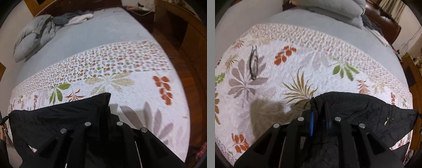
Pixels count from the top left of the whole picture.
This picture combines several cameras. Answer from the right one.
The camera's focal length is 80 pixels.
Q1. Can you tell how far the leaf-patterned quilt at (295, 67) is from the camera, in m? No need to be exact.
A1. Approximately 0.23 m.

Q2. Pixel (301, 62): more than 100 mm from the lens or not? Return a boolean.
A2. true

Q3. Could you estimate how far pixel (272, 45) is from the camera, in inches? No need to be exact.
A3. Maybe 9 in.

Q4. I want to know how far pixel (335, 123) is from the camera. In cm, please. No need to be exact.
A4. About 7 cm.

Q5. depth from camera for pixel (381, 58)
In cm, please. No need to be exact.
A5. Depth: 46 cm.

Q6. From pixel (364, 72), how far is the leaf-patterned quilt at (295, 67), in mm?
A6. ~299 mm

